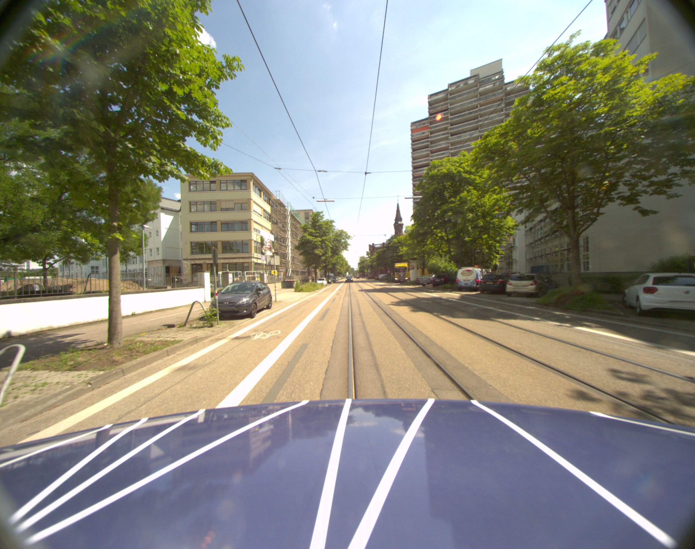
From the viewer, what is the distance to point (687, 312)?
707 centimetres

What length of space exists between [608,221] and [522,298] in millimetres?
9877

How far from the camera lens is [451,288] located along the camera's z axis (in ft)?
75.1

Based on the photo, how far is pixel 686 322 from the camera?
7.98m

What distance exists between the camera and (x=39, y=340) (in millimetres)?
6779

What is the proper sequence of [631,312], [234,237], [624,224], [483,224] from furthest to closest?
[234,237] > [483,224] > [624,224] > [631,312]

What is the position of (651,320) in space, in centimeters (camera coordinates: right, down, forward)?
(1016, 145, 820)

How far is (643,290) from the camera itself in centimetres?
815

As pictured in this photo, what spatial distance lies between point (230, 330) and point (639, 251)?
85.7ft

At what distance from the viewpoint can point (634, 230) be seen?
17.2 meters

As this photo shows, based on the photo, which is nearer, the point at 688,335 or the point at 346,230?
the point at 688,335

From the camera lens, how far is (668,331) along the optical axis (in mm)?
6564

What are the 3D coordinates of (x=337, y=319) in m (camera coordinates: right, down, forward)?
(-0.41, 1.62, 9.22)

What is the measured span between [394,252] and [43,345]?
57391mm

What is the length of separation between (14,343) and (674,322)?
1927 cm

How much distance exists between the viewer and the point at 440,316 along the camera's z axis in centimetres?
947

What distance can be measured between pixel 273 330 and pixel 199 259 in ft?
151

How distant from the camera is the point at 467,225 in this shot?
25.0 metres

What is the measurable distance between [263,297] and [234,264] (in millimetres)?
39379

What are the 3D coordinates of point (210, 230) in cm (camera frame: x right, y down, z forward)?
(-2708, -907, 4775)

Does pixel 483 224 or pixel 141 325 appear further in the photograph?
pixel 483 224

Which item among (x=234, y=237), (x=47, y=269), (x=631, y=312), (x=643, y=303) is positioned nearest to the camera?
(x=643, y=303)

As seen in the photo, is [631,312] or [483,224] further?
[483,224]
